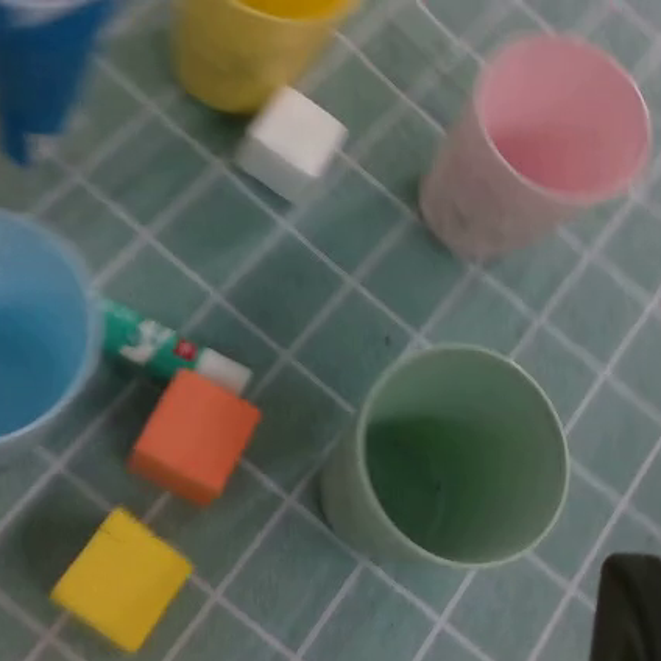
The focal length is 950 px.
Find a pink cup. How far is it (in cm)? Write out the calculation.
Pixel: (547, 144)
Edges: (486, 258), (601, 51)
Size in pixels = √((601 − 486)² + (258 − 51)²) = 237 px
Physical size ≈ 10.2 cm
Depth = focal length × physical size ÷ size in pixels = 950 × 10.2 ÷ 237 = 40.9 cm
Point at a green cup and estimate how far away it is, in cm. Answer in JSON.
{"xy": [446, 471], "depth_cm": 39.7}
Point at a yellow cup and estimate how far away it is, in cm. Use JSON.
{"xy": [239, 50], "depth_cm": 38.7}
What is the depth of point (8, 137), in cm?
38.2
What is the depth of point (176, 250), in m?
0.414
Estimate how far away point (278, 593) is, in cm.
37.8
